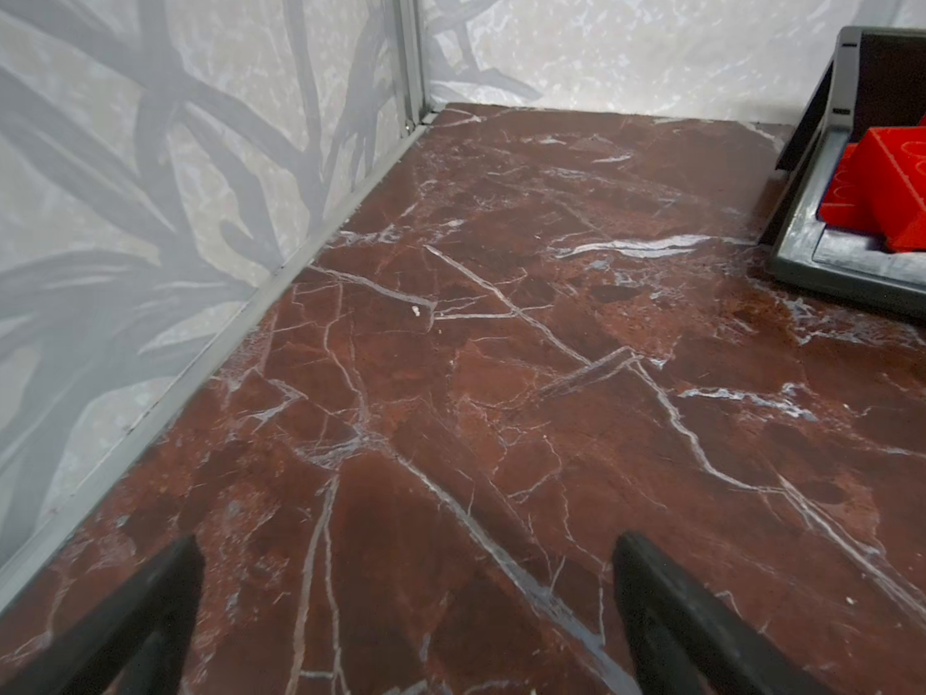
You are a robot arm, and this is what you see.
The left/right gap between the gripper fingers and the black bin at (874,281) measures 21.2 cm to the right.
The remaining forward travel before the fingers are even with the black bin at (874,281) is 11.3 cm.
